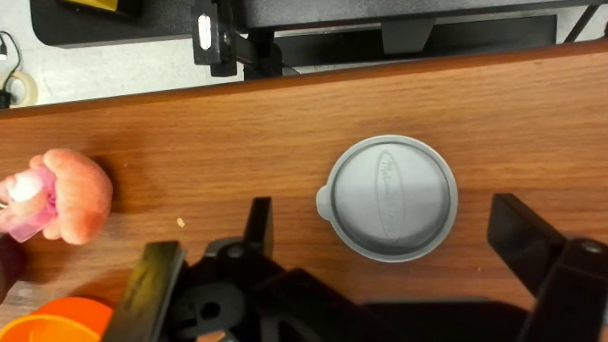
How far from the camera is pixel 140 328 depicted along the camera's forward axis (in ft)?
0.282

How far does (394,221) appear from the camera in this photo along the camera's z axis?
8.07 inches

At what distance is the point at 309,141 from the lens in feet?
0.700

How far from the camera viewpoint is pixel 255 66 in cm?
30.9

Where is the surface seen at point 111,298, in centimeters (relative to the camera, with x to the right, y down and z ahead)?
(-12.2, 8.0, 25.6)

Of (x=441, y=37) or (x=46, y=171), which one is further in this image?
(x=441, y=37)

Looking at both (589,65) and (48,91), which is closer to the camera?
(589,65)

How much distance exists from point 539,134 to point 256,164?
0.466 ft

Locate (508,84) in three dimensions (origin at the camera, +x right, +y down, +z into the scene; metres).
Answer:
(0.096, -0.041, 0.186)

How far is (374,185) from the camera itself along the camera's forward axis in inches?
8.08

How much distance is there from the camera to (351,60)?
851 mm

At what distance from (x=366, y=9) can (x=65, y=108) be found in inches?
7.70

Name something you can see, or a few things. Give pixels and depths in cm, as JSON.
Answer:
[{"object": "lid", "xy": [392, 197], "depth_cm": 20.4}]

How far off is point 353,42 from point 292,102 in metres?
0.683

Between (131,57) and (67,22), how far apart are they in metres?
0.800

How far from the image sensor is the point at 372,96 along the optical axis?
202mm

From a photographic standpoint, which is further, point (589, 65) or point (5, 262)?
point (5, 262)

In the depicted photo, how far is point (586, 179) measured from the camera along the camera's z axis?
0.184 meters
